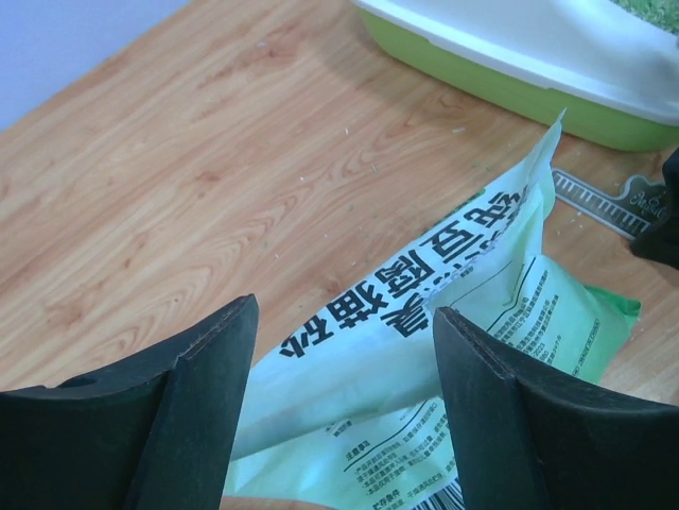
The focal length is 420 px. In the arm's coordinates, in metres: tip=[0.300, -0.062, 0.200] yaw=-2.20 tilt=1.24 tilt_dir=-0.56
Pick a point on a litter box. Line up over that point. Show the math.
Litter box: pixel (536, 57)
Spot straight below the gripper: (397, 368)
Gap right in the picture ≈ 0.113 m
Gap up in the picture ≈ 0.202 m
Picture right, in the arm's axes = (cos(yaw), sin(yaw)) = (cos(-2.20), sin(-2.20)) = (-0.589, -0.808)
Picture up, in the arm's axes = (-sin(yaw), cos(yaw)) = (0.808, -0.589)
Move = gap right * picture right + gap up * picture up = 0.113 * (-0.589, -0.808) + 0.202 * (0.808, -0.589) = (0.097, -0.210) m
Target = tip + move = (0.300, -0.062) + (0.097, -0.210) = (0.397, -0.272) m
Distance to move = sqrt(0.097^2 + (-0.210)^2) = 0.231 m
Lined up already (within 0.02 m)? 0.231 >= 0.02, so no
